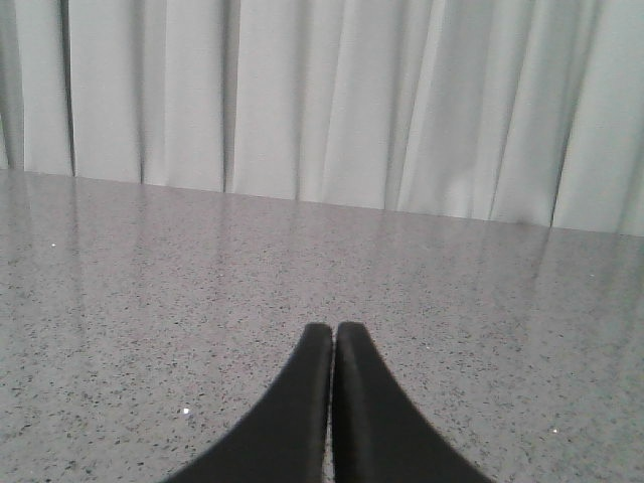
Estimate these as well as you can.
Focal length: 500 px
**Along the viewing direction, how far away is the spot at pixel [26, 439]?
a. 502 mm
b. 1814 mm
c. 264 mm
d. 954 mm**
c. 264 mm

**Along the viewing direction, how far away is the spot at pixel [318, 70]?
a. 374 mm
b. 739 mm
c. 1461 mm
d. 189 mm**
b. 739 mm

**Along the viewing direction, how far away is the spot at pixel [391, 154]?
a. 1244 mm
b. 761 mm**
b. 761 mm

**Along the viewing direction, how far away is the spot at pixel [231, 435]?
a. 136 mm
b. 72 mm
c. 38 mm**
b. 72 mm

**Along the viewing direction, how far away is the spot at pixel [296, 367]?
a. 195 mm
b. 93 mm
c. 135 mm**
b. 93 mm

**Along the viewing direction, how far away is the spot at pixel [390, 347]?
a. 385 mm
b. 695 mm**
a. 385 mm

